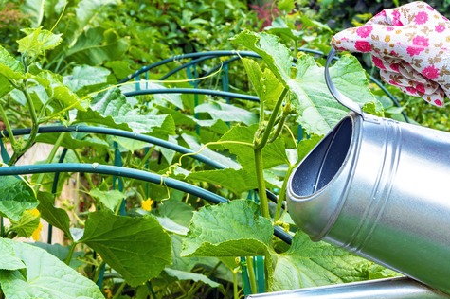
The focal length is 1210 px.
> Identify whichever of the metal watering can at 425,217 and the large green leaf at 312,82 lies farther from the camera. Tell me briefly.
The large green leaf is farther.
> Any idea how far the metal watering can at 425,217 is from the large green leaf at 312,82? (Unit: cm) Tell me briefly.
~37 cm
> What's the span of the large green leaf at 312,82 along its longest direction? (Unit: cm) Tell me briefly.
20 cm, roughly.
